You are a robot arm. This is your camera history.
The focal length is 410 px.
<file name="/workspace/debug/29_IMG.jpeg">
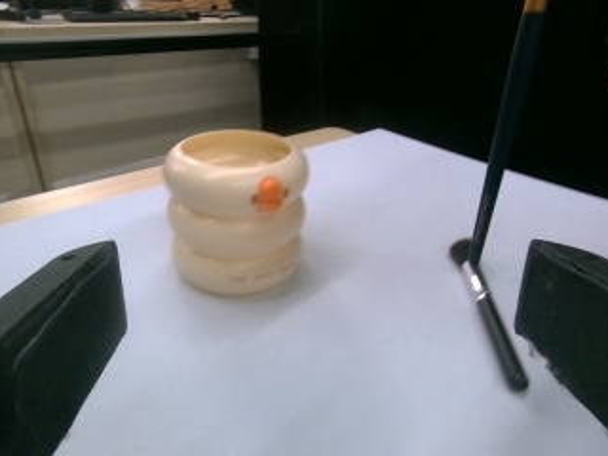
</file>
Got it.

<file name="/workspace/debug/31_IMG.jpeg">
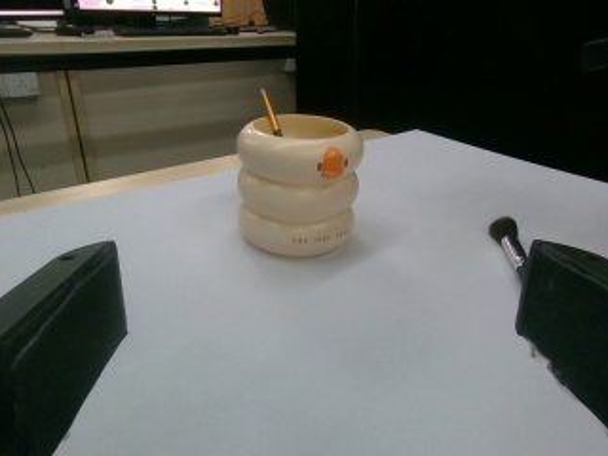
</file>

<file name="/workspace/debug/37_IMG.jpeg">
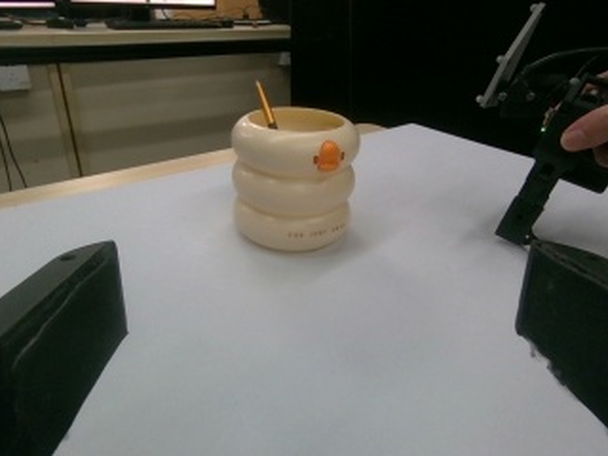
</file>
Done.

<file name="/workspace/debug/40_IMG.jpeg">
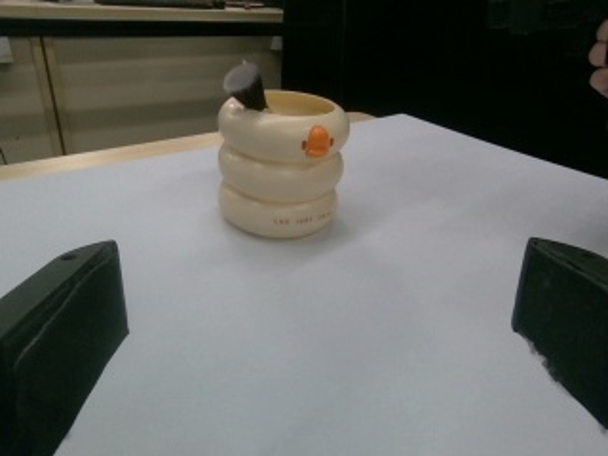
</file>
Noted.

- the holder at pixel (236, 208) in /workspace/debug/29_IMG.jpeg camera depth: 26 cm
